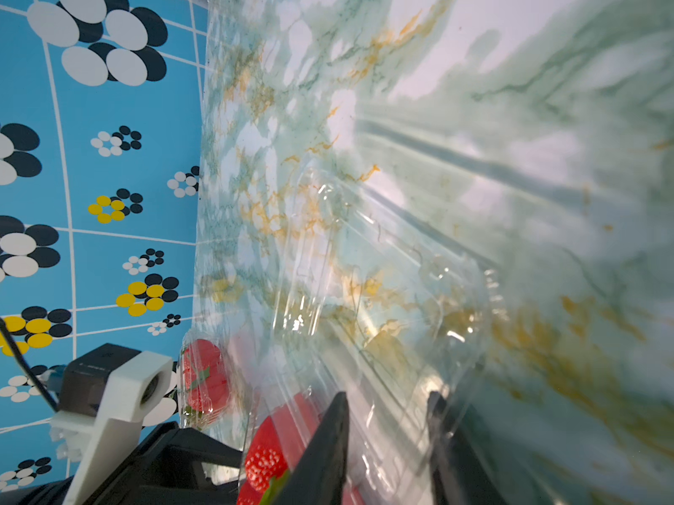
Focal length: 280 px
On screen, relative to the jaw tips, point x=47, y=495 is lower.
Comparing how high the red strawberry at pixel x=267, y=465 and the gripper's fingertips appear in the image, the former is lower.
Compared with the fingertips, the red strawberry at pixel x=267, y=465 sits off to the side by 2 inches left.
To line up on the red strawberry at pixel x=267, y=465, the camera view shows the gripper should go down.
